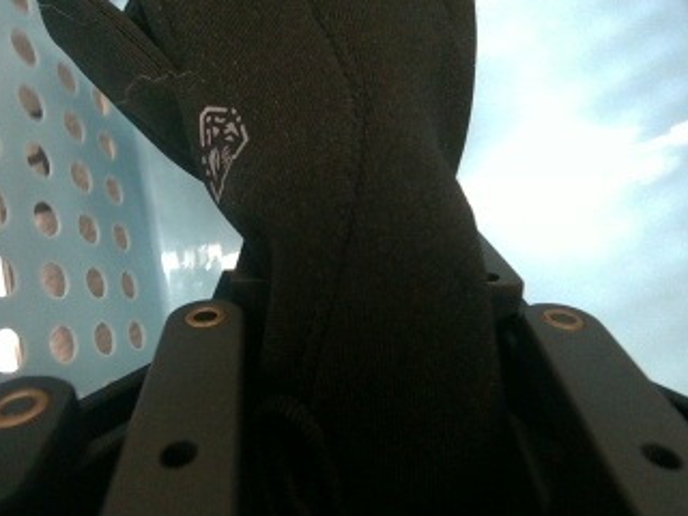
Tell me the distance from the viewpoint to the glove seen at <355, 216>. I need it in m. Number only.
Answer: 0.072
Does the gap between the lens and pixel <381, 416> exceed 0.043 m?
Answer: yes
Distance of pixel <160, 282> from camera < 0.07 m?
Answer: no
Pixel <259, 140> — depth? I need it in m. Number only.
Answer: 0.079
